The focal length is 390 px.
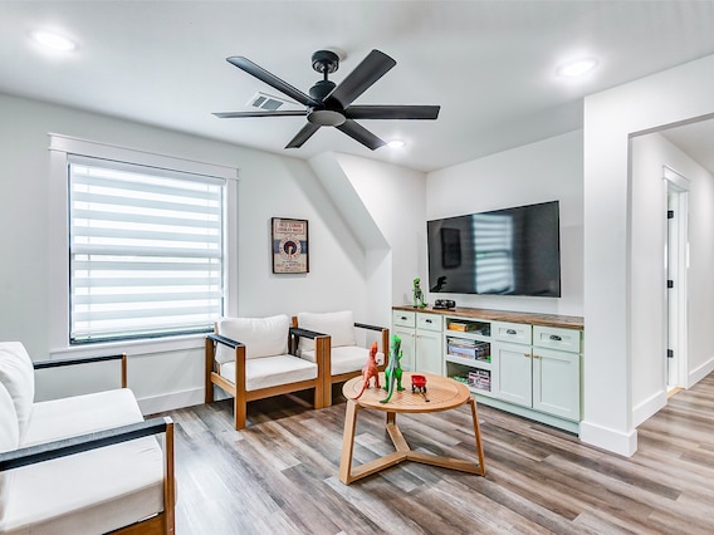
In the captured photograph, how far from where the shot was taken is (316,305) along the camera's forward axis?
4.49 metres

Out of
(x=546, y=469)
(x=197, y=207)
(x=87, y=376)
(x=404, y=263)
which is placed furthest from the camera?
(x=404, y=263)

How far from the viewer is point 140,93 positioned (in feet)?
9.24

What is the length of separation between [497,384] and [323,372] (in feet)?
5.22

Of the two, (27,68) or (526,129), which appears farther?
(526,129)

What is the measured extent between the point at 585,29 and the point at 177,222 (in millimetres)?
3435

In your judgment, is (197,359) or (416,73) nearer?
(416,73)

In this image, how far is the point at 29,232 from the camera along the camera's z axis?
2.97 m

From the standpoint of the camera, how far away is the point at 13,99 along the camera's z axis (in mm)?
2902

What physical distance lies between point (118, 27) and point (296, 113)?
0.99 metres

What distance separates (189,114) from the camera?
320 centimetres

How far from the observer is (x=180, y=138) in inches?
143

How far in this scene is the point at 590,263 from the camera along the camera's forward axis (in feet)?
9.18

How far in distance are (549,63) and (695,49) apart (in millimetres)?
773

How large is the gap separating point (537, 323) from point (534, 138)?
1808 millimetres

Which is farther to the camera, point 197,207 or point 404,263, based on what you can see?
point 404,263

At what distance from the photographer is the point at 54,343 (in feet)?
10.0

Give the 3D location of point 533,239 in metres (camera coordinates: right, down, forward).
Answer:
(1.64, -0.26, 3.57)

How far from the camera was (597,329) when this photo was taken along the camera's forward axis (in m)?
2.75

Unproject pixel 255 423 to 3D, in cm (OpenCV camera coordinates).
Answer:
(-85, 132, 328)

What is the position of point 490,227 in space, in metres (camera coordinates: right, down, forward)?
(1.37, -0.41, 3.95)

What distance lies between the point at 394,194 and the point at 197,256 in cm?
229

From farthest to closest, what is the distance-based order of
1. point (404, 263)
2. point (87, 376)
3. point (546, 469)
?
point (404, 263), point (87, 376), point (546, 469)
